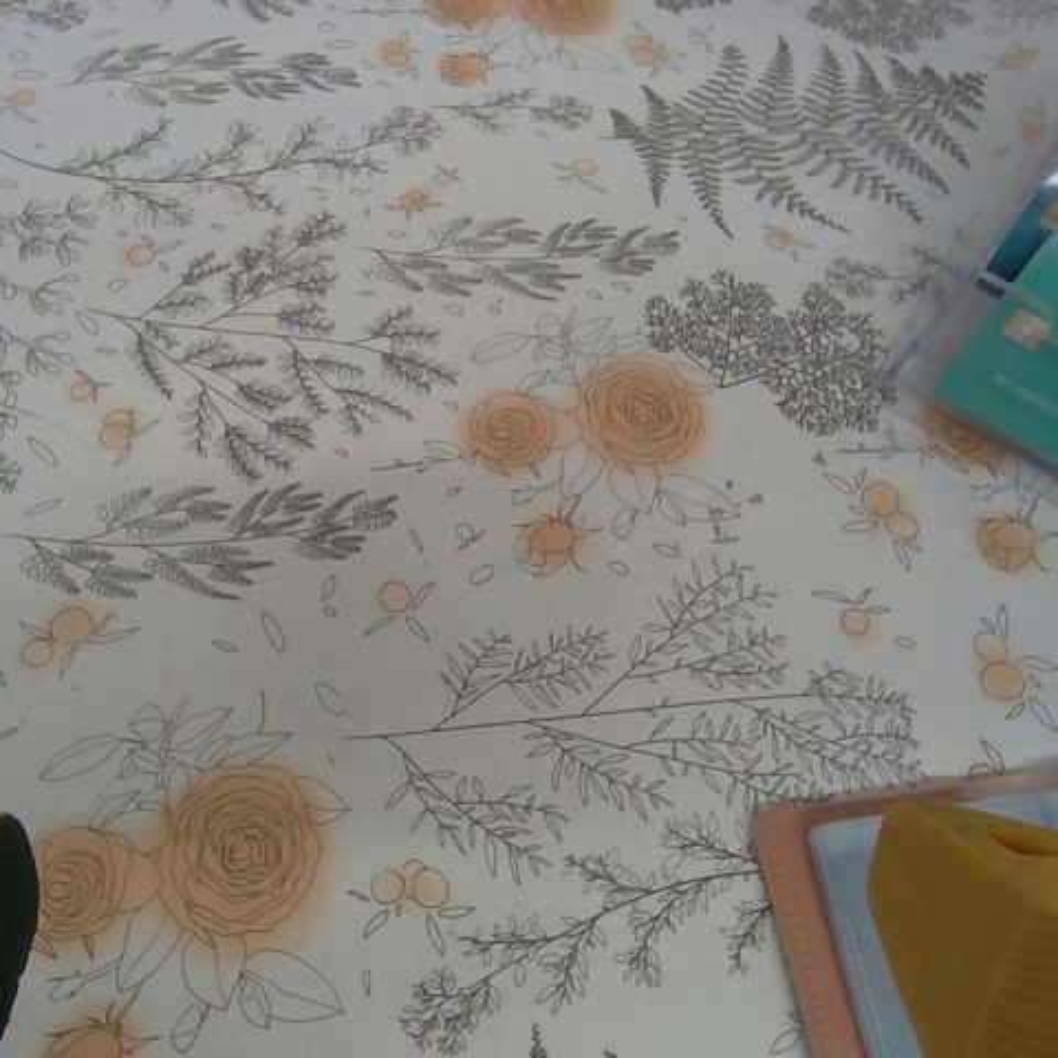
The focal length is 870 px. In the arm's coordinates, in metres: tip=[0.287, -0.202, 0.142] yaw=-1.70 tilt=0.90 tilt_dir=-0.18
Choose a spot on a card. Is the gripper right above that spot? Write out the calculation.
Card: at (1050, 373)
Going straight down, the gripper lands at: (416, 911)
Offset right in the image ≈ 0.189 m
Offset up in the image ≈ 0.145 m
Image right, in the arm's axes = (cos(yaw), sin(yaw)) = (cos(-1.70), sin(-1.70)) = (-0.129, -0.992)
Image up, in the arm's axes = (-sin(yaw), cos(yaw)) = (0.992, -0.129)
Move = offset right × image right + offset up × image up = 0.189 × (-0.129, -0.992) + 0.145 × (0.992, -0.129) = (0.119, -0.206) m
New position = tip + move = (0.287, -0.202) + (0.119, -0.206) = (0.406, -0.408) m
Distance to move = √(0.119² + (-0.206)²) = 0.238 m
Lined up (within 0.02 m)? 0.238 ≥ 0.02, so no
